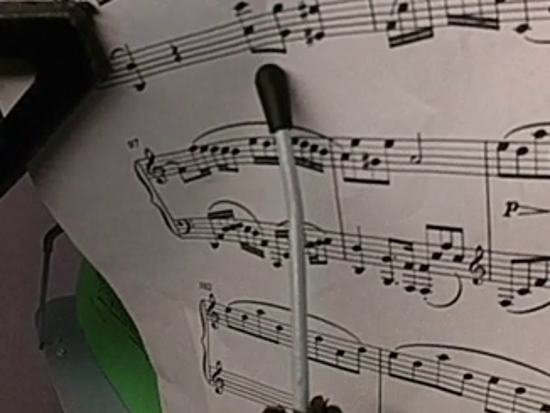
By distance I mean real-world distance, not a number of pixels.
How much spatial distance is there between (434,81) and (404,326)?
0.05 metres

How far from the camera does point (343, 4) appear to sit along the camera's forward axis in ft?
0.29

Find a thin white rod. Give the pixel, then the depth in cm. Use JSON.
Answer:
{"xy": [292, 223], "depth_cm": 11.5}

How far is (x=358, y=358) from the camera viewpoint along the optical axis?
121 millimetres

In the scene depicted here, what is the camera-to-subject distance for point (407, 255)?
10.5 cm

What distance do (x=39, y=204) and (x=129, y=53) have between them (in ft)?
2.60

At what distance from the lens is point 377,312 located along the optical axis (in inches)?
4.49

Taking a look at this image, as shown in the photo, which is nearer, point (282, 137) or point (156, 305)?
point (282, 137)

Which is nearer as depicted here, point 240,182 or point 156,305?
point 240,182

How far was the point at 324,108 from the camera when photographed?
100mm

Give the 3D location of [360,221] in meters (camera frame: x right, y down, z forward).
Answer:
(0.016, 0.003, 0.107)

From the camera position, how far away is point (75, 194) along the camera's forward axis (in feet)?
0.45

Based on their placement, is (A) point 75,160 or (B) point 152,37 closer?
(B) point 152,37

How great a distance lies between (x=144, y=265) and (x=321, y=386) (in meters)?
0.05

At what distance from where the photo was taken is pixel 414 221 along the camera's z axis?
0.333 feet

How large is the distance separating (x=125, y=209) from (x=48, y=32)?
47 mm

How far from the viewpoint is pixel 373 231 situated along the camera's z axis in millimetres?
107

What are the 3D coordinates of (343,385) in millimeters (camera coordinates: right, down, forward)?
(15, 41, 126)
